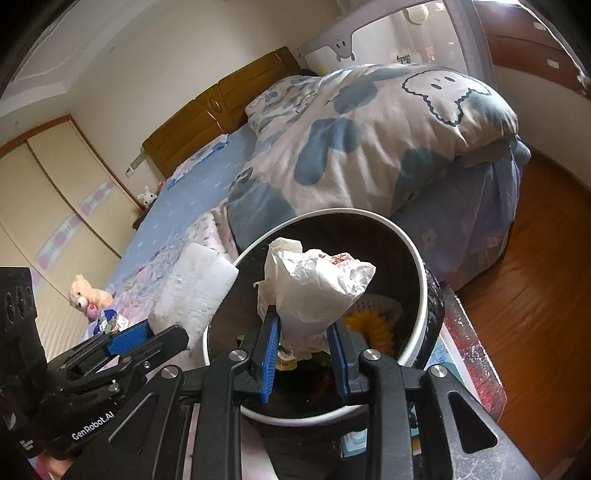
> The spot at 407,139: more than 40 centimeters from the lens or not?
nope
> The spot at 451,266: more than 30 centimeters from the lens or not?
yep
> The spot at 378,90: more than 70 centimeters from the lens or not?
nope
